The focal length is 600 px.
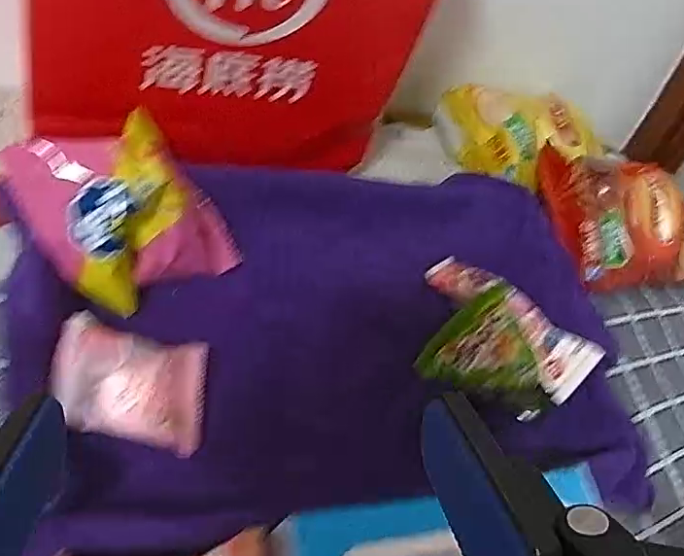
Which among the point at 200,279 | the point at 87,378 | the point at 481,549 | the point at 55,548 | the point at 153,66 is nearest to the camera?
the point at 481,549

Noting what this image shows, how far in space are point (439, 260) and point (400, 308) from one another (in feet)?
0.18

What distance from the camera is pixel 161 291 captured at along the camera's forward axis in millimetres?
317

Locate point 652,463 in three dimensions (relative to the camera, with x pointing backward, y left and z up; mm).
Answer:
(-365, -221, -129)

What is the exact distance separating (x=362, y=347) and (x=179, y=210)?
130 millimetres

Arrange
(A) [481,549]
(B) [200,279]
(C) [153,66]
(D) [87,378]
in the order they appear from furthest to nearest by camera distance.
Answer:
(B) [200,279]
(C) [153,66]
(D) [87,378]
(A) [481,549]

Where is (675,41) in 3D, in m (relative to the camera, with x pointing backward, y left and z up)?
(-0.591, -0.409, 0.267)

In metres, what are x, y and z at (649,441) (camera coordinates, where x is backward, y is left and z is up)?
(-0.377, -0.223, -0.117)

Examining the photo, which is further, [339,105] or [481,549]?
[339,105]

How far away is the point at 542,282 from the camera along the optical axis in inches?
15.61

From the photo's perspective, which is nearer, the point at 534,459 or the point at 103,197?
the point at 103,197

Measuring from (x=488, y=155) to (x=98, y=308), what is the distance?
31.9cm

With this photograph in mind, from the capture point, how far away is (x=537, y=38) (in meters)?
0.53

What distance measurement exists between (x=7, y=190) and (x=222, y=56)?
14.0 cm

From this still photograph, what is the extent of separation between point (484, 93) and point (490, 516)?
0.45 metres

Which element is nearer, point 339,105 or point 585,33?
point 339,105

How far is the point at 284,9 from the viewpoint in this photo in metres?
0.29

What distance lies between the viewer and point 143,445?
262 mm

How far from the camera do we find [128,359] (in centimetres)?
26.0

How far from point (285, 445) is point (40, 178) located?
0.583 feet

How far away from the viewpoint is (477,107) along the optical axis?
47.2cm

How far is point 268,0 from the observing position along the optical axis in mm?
283

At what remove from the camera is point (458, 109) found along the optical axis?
1.584 feet
